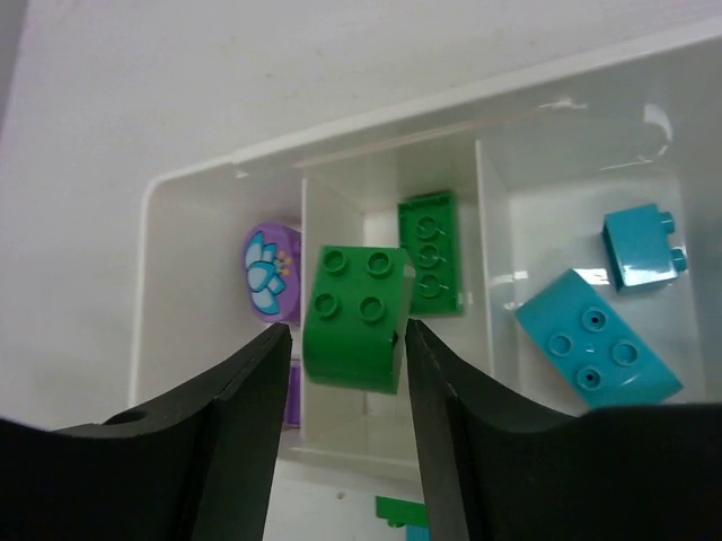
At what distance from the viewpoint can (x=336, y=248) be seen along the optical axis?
0.530ft

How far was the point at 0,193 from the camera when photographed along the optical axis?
0.51 m

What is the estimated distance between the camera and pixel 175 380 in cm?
24.0

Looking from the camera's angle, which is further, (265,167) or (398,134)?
(265,167)

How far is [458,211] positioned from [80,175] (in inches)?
15.34

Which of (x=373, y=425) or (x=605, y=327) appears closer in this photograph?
(x=605, y=327)

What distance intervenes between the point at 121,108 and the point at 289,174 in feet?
0.98

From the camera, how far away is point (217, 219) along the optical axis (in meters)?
0.27

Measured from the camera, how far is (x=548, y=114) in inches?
6.36

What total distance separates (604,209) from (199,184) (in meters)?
0.20

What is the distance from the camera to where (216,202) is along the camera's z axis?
256 millimetres

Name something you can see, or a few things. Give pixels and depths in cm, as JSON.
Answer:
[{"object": "white tray", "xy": [156, 338], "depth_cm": 23.3}, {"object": "green lego", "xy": [352, 316], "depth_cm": 14.8}]

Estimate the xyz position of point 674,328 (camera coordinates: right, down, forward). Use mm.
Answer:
(137, 24, 194)

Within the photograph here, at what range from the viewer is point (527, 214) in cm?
22.9

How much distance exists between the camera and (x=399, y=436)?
213 millimetres

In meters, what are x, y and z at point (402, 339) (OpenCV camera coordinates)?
(0.013, 0.022, 0.150)

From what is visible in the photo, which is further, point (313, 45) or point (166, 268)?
point (313, 45)

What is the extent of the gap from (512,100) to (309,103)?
0.618ft
